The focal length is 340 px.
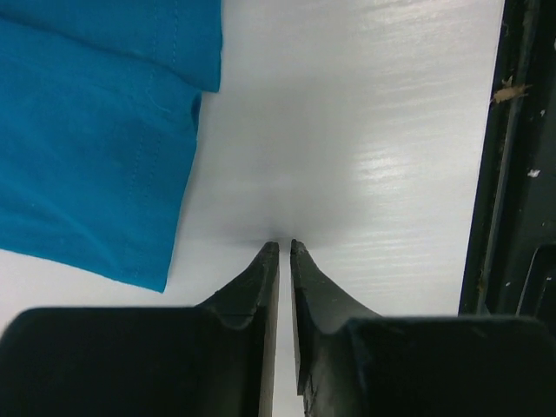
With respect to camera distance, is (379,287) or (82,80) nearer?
(82,80)

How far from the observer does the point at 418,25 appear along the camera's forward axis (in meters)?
0.10

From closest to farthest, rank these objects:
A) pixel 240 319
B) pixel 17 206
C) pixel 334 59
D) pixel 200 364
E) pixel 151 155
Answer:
1. pixel 200 364
2. pixel 240 319
3. pixel 334 59
4. pixel 151 155
5. pixel 17 206

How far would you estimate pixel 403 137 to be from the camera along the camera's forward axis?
4.81 inches

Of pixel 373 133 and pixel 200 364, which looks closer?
pixel 200 364

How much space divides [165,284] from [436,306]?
135mm

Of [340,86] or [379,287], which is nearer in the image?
[340,86]

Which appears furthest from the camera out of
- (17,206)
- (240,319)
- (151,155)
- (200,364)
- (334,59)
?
(17,206)

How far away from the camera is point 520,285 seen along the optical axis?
0.15 metres

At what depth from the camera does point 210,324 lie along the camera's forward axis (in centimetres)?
4.0

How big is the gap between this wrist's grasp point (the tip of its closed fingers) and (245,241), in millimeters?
19

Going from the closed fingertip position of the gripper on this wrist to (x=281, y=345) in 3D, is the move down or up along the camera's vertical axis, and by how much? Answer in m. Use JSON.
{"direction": "down", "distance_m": 0.059}

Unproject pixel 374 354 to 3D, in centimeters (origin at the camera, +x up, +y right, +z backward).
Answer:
(-1.4, 0.9, -3.3)

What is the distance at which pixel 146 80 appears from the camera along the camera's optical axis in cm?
11.4

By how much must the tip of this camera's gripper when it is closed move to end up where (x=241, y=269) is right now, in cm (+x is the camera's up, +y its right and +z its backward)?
(-1.0, -2.0, -1.5)

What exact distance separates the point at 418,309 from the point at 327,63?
126 millimetres

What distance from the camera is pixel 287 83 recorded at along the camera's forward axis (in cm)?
11.5

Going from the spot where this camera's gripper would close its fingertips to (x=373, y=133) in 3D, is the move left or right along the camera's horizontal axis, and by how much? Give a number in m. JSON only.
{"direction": "right", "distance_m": 0.032}

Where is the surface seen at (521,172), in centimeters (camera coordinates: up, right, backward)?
(1.3, 8.8, -12.3)

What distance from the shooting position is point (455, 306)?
166 millimetres

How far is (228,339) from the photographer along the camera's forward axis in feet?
0.15

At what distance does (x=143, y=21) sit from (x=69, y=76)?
3.5 cm

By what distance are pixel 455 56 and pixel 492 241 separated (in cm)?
7.9

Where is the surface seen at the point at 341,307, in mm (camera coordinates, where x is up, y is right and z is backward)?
(-23, 14, -80)

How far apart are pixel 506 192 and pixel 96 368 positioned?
14.4 centimetres

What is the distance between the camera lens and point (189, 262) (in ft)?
0.54

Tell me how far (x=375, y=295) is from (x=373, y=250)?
0.095 ft
